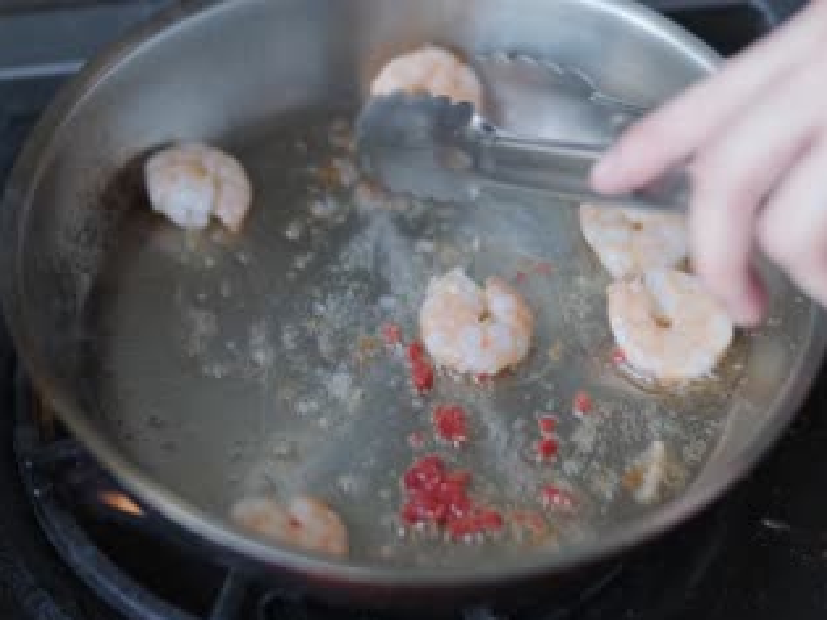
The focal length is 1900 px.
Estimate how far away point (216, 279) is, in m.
0.635
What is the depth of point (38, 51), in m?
0.693
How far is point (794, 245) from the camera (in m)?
0.476
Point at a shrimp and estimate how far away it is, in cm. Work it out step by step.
Pixel: (668, 327)
Endpoints: (610, 287), (720, 358)
Size in pixels = sqrt((720 - 610)**2 + (358 - 287)**2) = 131 px
Actual size ~ 4.2 cm
Distance = focal length * actual size / size in pixels = 1900 * 4.2 / 131 = 60.9 cm
